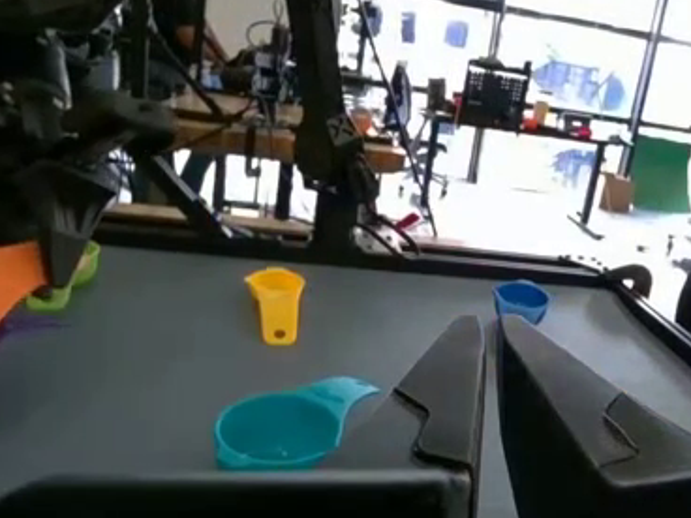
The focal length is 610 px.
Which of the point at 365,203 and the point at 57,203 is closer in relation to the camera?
the point at 57,203

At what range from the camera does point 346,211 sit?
2.516ft

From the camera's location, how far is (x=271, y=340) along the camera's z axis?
572 millimetres

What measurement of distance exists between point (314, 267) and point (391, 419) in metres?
0.72

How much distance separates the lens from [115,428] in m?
0.42

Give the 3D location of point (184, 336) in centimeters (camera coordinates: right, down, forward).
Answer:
(-13.6, 6.7, 56.5)

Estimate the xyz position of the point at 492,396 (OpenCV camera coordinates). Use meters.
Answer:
(0.114, 0.106, 0.466)

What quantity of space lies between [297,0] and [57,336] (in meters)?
0.39

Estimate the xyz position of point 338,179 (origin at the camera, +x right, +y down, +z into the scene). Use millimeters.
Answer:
(-5, -94, 737)

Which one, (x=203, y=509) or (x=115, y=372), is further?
(x=115, y=372)

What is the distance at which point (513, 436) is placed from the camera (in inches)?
3.51

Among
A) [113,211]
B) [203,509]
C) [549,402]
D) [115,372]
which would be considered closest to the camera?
[203,509]

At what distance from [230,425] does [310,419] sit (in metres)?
0.05

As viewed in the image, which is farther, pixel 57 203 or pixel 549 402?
pixel 57 203

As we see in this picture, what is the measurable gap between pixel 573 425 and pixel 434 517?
0.04 m

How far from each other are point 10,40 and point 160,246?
372mm

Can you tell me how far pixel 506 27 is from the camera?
172.20 inches

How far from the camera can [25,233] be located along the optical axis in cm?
42.6

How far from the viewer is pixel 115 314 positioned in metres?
0.60

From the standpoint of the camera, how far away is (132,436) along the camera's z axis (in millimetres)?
414

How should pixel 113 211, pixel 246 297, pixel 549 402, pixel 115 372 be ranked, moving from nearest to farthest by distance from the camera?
pixel 549 402, pixel 115 372, pixel 246 297, pixel 113 211

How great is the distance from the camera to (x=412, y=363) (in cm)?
55.7

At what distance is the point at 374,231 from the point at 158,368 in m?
0.38
